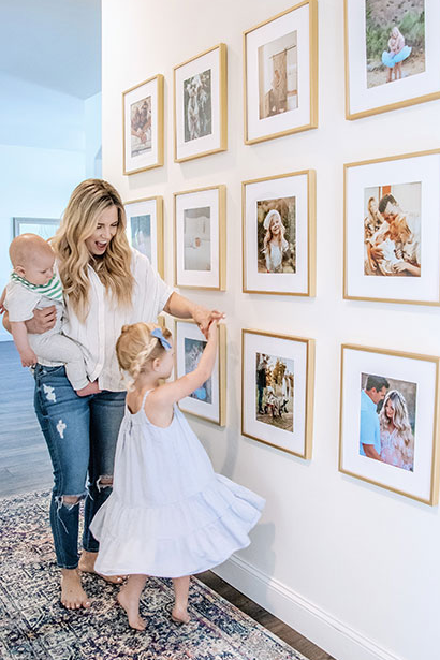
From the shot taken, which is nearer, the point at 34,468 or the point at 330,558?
the point at 330,558

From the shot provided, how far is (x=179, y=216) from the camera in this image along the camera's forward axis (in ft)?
8.14

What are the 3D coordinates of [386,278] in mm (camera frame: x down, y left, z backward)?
(-142, -460, -1611)

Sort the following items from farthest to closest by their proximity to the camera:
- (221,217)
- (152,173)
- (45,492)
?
(45,492) > (152,173) > (221,217)

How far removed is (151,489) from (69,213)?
3.32 ft

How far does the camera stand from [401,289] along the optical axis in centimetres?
157

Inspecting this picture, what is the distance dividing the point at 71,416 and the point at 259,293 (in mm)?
819

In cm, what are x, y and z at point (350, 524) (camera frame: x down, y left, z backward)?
(60, -40, -182)

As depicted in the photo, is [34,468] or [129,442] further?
[34,468]

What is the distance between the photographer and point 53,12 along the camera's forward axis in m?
4.02

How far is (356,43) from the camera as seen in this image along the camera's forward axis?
5.35 feet

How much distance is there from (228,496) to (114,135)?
190 centimetres

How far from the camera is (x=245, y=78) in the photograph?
2057 mm

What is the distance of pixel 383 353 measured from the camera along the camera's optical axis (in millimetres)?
1637

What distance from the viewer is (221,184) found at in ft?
7.38

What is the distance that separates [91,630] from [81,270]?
4.11ft

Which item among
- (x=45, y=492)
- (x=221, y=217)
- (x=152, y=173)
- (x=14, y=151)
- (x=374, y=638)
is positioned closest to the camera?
(x=374, y=638)

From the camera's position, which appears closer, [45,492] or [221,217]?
[221,217]

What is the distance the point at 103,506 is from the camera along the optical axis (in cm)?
214

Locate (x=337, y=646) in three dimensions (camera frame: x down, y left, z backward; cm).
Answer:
(100, -37, -187)

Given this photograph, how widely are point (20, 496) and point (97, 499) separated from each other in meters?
1.10

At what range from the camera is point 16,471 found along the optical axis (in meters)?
3.65

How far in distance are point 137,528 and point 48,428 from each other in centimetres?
51
